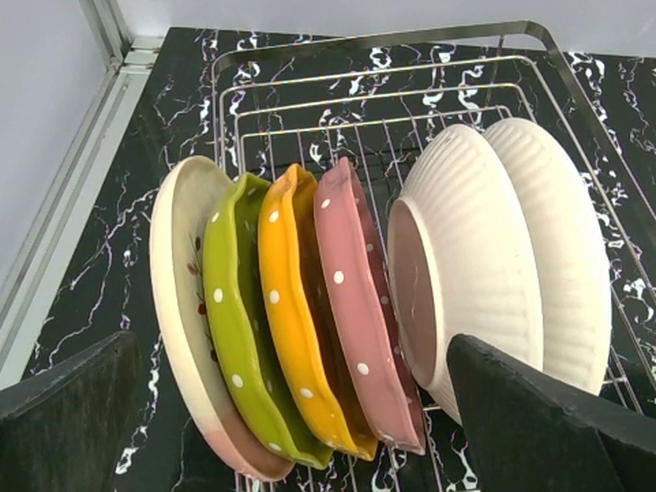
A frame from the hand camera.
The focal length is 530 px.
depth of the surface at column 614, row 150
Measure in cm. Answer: 55.9
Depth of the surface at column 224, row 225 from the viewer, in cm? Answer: 28.1
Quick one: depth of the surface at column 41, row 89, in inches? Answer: 22.5
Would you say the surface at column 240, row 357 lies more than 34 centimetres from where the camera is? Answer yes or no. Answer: no
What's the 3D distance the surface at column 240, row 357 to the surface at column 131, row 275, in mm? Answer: 270
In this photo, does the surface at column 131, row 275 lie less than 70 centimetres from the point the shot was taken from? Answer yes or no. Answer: yes
